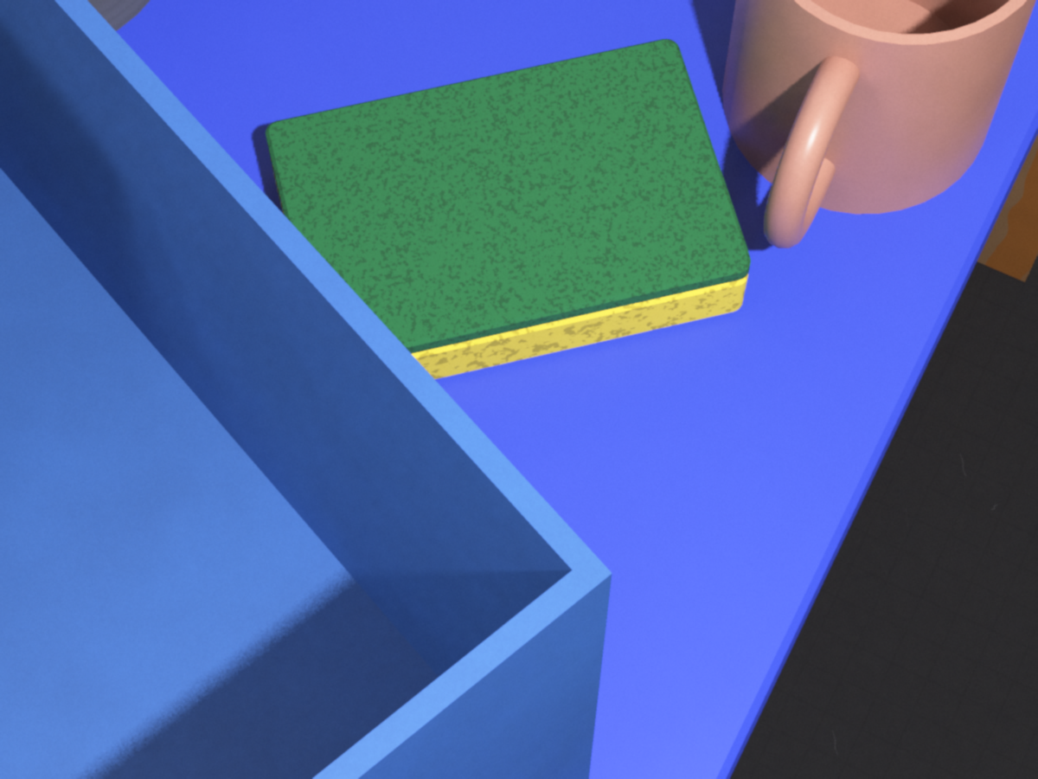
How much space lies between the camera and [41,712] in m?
0.526

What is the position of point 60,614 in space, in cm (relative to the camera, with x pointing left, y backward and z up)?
(11.4, -53.7, -5.6)

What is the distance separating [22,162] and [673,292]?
0.564 feet

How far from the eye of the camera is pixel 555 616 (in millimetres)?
361

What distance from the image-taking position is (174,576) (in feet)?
1.777

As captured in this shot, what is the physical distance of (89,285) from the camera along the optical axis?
0.577 meters

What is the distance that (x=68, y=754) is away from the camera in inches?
20.55

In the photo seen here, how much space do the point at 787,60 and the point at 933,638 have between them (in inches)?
37.46

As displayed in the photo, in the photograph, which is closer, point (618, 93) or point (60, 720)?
point (60, 720)

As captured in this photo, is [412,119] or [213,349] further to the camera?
[412,119]

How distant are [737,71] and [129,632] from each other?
21.7cm

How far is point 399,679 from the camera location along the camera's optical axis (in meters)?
0.530

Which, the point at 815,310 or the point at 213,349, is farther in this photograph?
the point at 815,310

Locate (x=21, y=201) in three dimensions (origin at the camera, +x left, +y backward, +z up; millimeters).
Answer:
(136, -588, 51)

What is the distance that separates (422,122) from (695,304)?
8.7 centimetres

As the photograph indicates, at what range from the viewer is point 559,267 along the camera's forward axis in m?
0.554

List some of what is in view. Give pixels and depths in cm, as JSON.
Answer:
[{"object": "mug", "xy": [876, 92], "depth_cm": 53.6}]

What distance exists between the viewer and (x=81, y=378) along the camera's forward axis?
56.5cm
